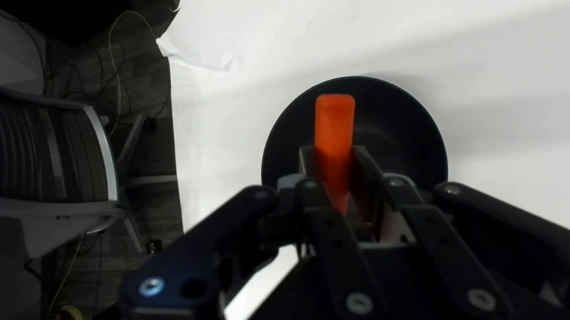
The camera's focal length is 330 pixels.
1. Depth of the orange handle near (335, 120) from the viewer? A rough figure will do.
0.15 meters
2. From the camera's viewpoint, is the bowl near (401, 116) closer in than point (11, 286)? Answer yes or no.
Yes
3. Can you tell if point (405, 152) is more than 0.2 meters away from the camera? Answer yes or no.
Yes
